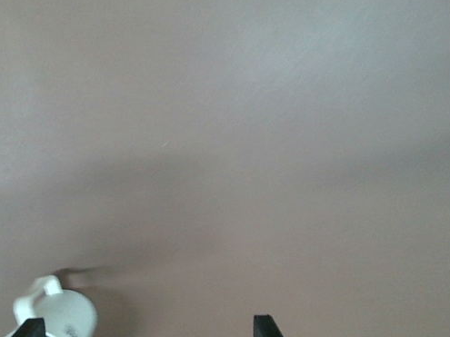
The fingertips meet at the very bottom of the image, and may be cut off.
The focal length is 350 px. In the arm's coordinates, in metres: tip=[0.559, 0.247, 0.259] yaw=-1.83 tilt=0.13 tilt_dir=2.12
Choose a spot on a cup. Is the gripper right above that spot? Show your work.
Cup: pixel (68, 313)
Spot straight below the gripper: (183, 196)
Offset right in the picture ≈ -0.132 m
Offset up in the picture ≈ -0.129 m
Picture right, in the arm's axes = (cos(yaw), sin(yaw)) = (cos(-1.83), sin(-1.83)) = (-0.256, -0.967)
Picture up, in the arm's axes = (-sin(yaw), cos(yaw)) = (0.967, -0.256)
Move = offset right × picture right + offset up × picture up = -0.132 × (-0.256, -0.967) + (-0.129) × (0.967, -0.256) = (-0.091, 0.161) m
Target = tip + move = (0.559, 0.247) + (-0.091, 0.161) = (0.468, 0.408) m
Length of the move = √((-0.091)² + 0.161²) = 0.185 m
Lined up (within 0.02 m)? 0.185 ≥ 0.02, so no
